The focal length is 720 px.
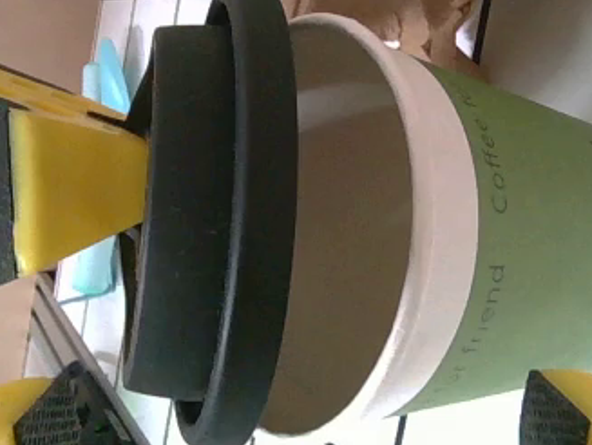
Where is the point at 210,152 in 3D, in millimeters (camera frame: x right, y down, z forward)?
(-13, -11, 110)

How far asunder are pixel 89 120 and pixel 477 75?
0.465 feet

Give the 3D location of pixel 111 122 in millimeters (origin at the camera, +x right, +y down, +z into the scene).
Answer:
(-43, -24, 165)

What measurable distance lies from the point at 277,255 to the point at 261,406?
0.083ft

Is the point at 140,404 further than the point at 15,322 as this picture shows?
No

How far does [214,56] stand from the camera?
0.12 m

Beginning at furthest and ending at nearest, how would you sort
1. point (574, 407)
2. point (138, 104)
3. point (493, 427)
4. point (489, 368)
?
1. point (493, 427)
2. point (138, 104)
3. point (489, 368)
4. point (574, 407)

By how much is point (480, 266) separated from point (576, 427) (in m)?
0.04

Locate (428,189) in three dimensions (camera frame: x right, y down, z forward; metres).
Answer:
(0.021, -0.005, 0.114)

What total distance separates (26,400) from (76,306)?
596mm

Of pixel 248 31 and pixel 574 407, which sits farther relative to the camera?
pixel 248 31

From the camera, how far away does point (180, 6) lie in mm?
492

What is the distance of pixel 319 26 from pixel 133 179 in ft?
0.18

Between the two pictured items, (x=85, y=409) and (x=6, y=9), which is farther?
(x=6, y=9)

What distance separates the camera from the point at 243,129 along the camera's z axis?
106 mm

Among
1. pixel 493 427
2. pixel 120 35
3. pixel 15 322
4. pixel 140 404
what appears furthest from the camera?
pixel 15 322

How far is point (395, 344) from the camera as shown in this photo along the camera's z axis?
0.377ft

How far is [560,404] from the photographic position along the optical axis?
0.274 feet

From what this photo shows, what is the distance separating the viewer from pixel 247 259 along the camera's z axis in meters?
0.10

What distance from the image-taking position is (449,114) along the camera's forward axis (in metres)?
0.13

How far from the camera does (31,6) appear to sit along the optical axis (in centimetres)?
70.2

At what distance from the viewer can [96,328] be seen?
596mm
